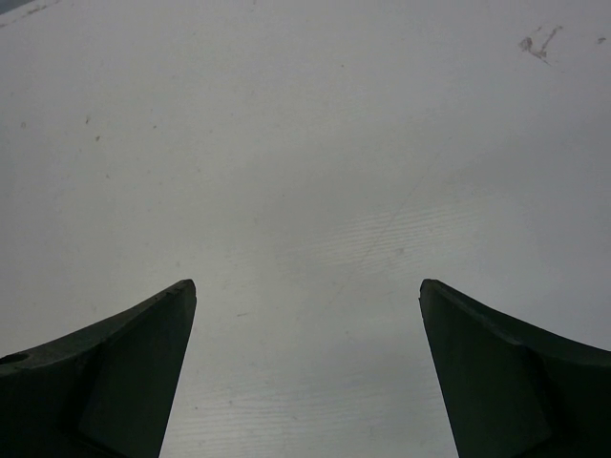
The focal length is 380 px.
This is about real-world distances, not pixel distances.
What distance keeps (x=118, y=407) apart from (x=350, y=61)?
0.336 metres

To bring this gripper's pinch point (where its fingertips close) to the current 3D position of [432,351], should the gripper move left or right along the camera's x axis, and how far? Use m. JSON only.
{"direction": "right", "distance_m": 0.044}

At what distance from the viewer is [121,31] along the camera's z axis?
411 mm

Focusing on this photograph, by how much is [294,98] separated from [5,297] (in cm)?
36.7

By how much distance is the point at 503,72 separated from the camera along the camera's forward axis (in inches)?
12.31

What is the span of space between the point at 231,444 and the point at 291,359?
91mm

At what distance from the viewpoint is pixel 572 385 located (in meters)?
0.063

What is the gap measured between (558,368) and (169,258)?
345 mm

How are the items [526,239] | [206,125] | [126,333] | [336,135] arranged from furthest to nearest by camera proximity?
[206,125] → [336,135] → [526,239] → [126,333]

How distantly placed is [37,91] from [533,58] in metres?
0.514

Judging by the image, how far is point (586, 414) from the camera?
6.0 cm

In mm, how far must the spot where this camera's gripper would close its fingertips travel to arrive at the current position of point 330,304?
175

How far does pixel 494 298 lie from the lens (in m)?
0.291

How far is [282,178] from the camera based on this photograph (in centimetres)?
34.5

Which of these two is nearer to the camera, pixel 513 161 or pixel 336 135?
pixel 513 161

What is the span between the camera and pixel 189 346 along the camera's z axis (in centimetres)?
34.2

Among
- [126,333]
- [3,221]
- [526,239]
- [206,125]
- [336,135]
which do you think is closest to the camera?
[126,333]

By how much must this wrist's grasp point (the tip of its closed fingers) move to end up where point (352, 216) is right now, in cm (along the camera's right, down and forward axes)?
(3.6, -3.4, 17.6)

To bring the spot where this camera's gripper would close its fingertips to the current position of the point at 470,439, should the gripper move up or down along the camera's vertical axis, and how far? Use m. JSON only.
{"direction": "down", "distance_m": 0.039}

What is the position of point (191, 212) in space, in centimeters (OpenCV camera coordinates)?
(-11.7, -2.2, 36.1)

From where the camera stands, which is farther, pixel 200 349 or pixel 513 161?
pixel 200 349

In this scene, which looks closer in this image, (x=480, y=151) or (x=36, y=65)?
(x=480, y=151)

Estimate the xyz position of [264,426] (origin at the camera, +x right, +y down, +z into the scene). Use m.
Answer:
(-0.041, 0.163, 0.317)

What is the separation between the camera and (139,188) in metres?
0.378

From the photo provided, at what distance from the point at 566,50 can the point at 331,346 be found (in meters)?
0.312

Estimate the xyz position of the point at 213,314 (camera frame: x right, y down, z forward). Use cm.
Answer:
(-9.1, 7.2, 34.2)

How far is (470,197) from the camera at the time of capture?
12.01 inches
